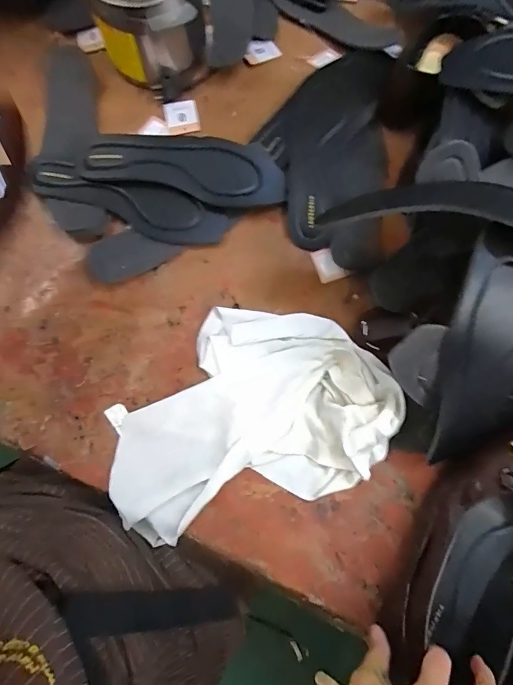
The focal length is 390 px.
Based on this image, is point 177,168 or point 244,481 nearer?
point 244,481

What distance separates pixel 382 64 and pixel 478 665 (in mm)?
650

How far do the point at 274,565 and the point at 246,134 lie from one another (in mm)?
516

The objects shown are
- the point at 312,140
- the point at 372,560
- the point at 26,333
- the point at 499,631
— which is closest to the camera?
the point at 499,631

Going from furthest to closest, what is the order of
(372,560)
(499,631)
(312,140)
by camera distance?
(312,140) > (372,560) > (499,631)

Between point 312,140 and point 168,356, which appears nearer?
point 168,356

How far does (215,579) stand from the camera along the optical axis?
45.2cm

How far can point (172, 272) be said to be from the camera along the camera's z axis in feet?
1.517

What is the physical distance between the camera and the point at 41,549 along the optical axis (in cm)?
35.8

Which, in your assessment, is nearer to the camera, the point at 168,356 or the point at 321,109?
the point at 168,356

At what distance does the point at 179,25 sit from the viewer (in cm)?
42.3

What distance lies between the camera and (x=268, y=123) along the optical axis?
501mm

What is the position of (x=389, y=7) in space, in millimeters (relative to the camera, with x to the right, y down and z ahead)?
(189, -473, 551)

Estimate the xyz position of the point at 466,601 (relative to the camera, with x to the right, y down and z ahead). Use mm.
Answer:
(191, 235, 355)

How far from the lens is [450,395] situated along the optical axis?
1.176 feet

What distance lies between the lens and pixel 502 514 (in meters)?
0.371

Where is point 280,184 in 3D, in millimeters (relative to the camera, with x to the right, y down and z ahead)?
(29, -193, 477)

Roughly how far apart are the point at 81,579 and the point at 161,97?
0.556 meters

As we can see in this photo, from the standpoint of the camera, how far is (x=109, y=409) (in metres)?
0.428

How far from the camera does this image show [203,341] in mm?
438

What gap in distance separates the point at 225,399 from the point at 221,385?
1.6cm

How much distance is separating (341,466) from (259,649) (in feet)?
2.861

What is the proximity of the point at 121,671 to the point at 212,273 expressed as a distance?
1.291 ft
